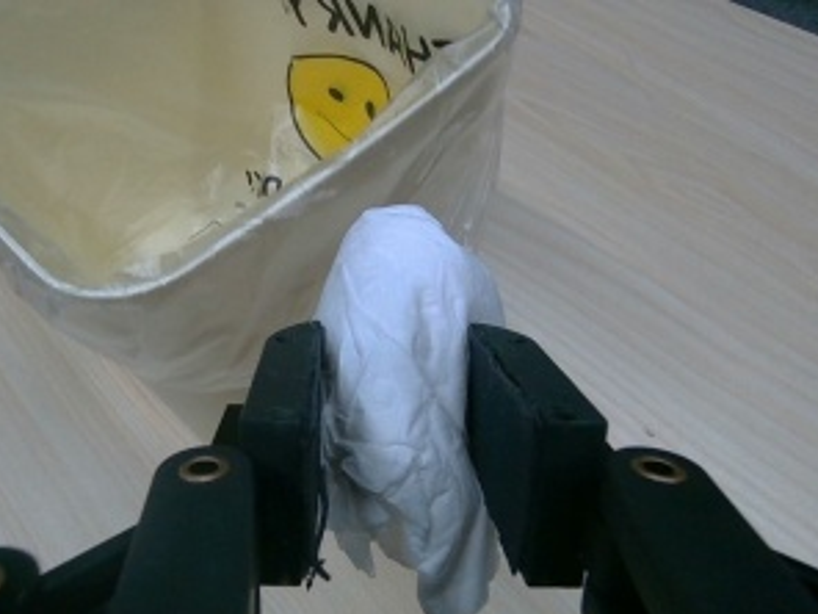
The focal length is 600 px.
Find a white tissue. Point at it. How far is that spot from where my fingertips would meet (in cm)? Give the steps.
Where the fingertips would meet: at (389, 366), depth ≈ 11.2 cm
White tissue: at (410, 289), depth ≈ 10.1 cm
Ahead = object depth − fingertip depth = 10.1 − 11.2 = -1.1 cm
Right of the fingertips ≈ 0.3 cm
Down from the fingertips ≈ -1.4 cm
Straight-line distance = √(ahead² + right² + down²) = √((-1.1)² + 0.3² + (-1.4)²) = 1.8 cm
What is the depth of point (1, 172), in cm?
23.2
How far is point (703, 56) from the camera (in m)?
0.375
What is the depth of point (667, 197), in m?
0.319
